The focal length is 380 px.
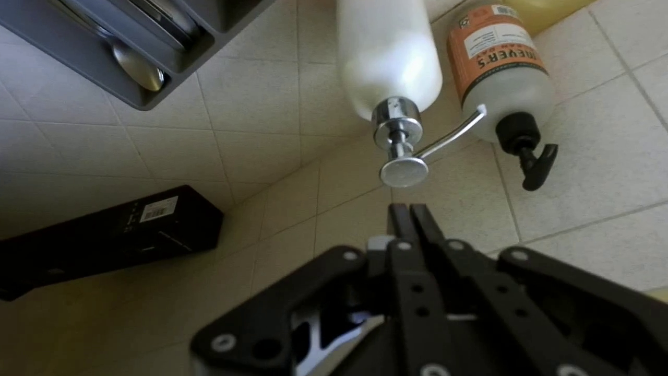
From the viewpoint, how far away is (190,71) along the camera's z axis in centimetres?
34.8

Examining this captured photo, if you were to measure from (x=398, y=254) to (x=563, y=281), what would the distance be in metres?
0.05

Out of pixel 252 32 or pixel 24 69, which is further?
pixel 24 69

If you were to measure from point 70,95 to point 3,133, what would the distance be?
13.5cm

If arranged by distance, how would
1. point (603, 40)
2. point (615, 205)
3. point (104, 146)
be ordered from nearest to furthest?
point (615, 205)
point (603, 40)
point (104, 146)

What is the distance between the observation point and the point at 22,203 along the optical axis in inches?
23.91

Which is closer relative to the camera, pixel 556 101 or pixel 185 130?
pixel 556 101

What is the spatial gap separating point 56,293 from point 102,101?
811mm

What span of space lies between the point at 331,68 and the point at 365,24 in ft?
0.47

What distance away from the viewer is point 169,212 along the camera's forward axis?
1.751 ft

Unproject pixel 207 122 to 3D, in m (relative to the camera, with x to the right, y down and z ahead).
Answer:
(-0.155, -0.081, 0.460)

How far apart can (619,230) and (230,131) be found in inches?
15.70

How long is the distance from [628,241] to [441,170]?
159mm

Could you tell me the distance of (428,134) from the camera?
0.39 m

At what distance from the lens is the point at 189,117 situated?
0.45 metres

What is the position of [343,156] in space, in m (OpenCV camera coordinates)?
(0.007, -0.041, 0.477)

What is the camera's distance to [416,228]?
145mm

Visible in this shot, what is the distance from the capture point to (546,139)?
30.9 centimetres

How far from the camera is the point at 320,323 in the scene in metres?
0.11

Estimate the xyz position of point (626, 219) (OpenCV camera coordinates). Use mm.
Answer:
(186, 19, 247)

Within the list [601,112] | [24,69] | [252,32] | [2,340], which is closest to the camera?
[601,112]

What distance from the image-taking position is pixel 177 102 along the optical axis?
0.43m

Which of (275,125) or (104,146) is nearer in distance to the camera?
(275,125)
